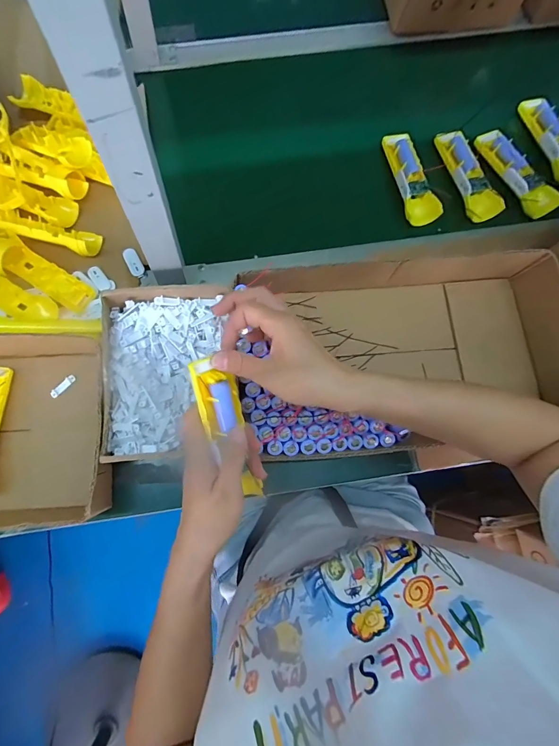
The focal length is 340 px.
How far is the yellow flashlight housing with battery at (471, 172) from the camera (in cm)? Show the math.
Opposite edges: (450, 132), (490, 219)
Actual size: about 15.4 cm
Apparent size = sqrt((490 - 450)^2 + (219 - 132)^2) = 96 px
Depth = focal length * actual size / apparent size = 340 * 15.4 / 96 = 54.5 cm
